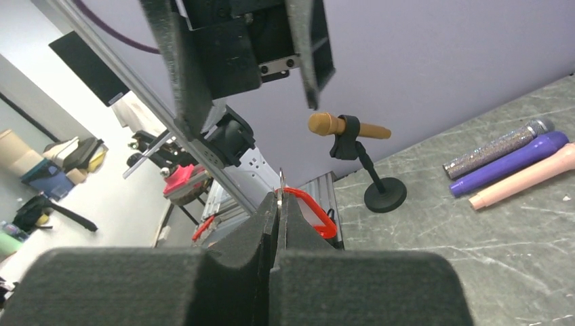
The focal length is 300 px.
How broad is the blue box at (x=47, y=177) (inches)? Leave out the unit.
12.4

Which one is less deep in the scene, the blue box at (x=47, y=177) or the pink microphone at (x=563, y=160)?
pink microphone

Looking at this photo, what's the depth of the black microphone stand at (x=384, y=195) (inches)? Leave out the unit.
29.5

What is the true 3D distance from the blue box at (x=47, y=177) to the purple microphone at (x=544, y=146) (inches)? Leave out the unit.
123.0

